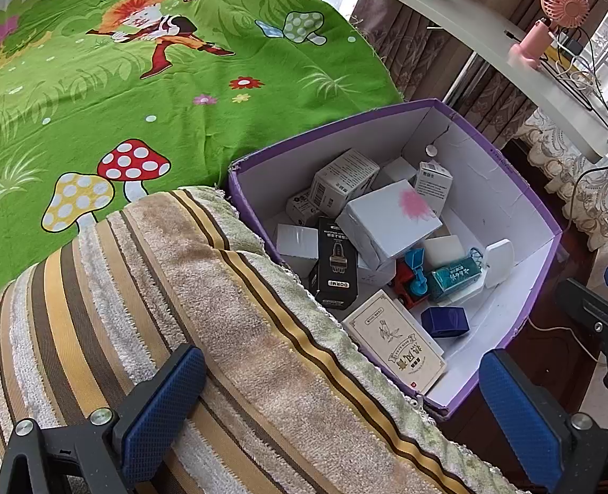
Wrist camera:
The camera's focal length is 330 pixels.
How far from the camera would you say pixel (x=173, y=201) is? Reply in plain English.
The scene depth at pixel (x=173, y=201) is 178 millimeters.

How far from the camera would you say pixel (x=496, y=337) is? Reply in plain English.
The scene depth at pixel (x=496, y=337) is 243 millimeters.

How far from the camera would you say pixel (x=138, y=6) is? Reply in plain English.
The scene depth at pixel (x=138, y=6) is 360 millimeters.

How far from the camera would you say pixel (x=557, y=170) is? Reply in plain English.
The scene depth at pixel (x=557, y=170) is 1198 millimeters.

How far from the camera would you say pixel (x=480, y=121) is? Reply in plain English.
The scene depth at pixel (x=480, y=121) is 1273 millimeters.

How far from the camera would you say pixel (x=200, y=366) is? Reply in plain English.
The scene depth at pixel (x=200, y=366) is 99 millimeters.

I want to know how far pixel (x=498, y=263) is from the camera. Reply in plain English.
Pixel (x=498, y=263) sits 353 millimeters from the camera.

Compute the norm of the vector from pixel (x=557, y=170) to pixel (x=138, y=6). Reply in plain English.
In the real scene, pixel (x=557, y=170) and pixel (x=138, y=6) are separated by 1692 millimeters, point to point.

